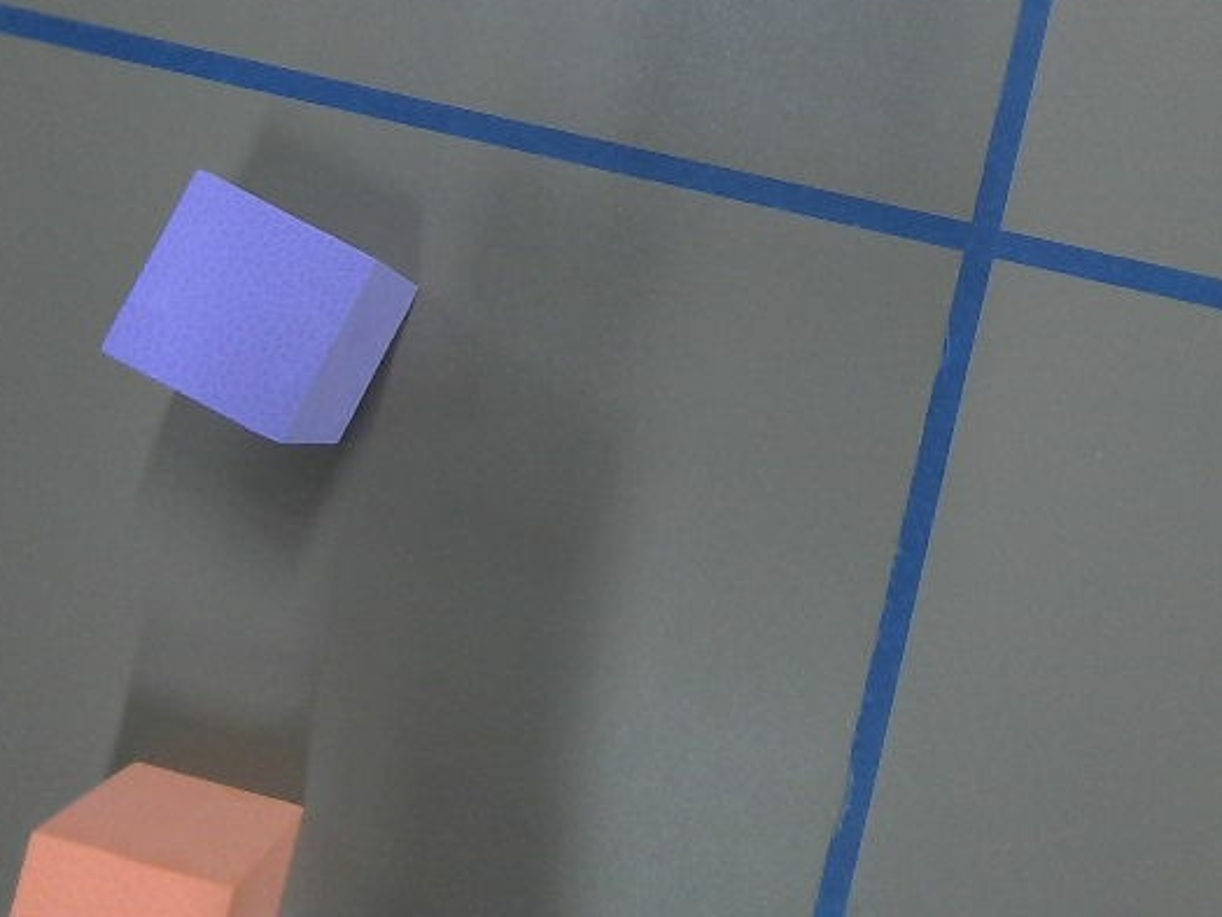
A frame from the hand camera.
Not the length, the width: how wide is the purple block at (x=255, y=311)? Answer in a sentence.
I'd estimate 3.1 inches.
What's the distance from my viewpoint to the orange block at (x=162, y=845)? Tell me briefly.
12.5 inches or so.
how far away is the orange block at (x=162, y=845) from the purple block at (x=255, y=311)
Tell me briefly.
6.3 inches or so.
